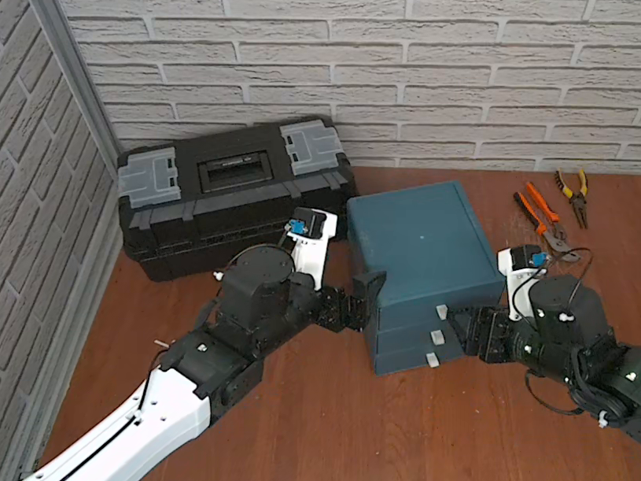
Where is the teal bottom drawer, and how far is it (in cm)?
(428, 355), 92.3 cm
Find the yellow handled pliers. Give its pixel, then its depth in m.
(577, 197), 1.188 m
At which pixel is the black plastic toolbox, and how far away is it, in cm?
(200, 207), 94.2 cm
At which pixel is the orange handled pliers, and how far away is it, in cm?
(558, 240), 111.7 cm
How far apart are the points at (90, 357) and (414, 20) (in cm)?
80.5
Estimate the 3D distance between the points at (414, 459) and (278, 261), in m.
0.446
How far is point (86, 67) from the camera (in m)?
1.058
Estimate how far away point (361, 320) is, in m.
0.680
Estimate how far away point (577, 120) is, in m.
1.164
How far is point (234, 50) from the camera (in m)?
1.046
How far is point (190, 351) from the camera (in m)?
0.565
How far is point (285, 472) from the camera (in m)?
0.848
